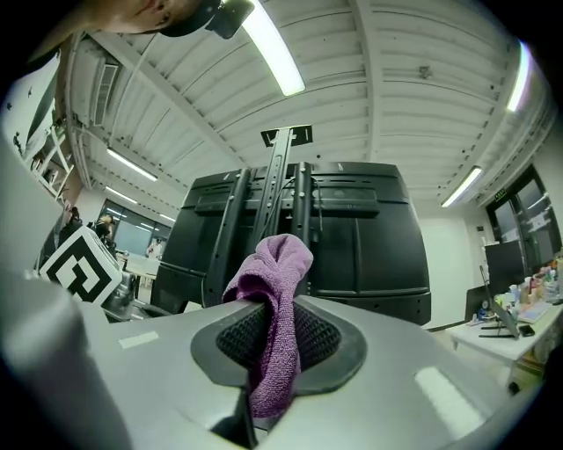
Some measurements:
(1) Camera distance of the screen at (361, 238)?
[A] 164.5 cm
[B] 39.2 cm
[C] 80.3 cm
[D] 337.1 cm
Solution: B
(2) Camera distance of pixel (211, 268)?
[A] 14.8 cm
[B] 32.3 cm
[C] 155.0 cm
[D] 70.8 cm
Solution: B
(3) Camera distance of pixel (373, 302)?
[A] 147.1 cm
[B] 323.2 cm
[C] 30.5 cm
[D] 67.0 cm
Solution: C
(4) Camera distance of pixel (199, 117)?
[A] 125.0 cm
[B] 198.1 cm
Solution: A
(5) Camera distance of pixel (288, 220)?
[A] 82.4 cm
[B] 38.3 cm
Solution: B
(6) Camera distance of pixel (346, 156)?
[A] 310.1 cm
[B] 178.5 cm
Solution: B
